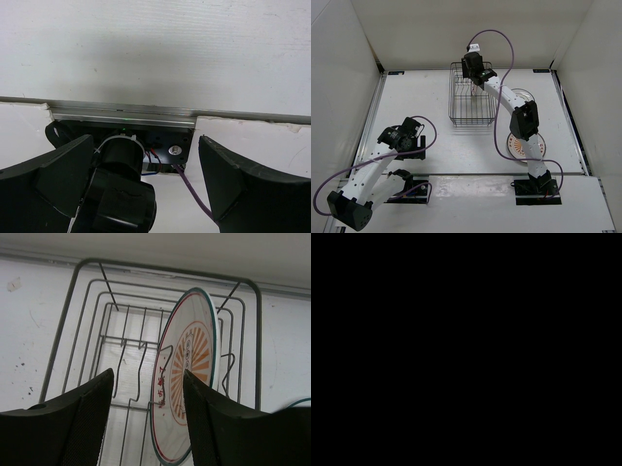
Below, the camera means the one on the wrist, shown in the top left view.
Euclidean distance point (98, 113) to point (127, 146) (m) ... 0.06
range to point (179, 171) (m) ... 0.33
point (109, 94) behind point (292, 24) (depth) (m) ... 0.06
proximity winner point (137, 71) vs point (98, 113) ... point (137, 71)
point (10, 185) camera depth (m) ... 0.06
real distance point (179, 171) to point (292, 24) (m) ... 0.25
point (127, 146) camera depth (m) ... 0.26
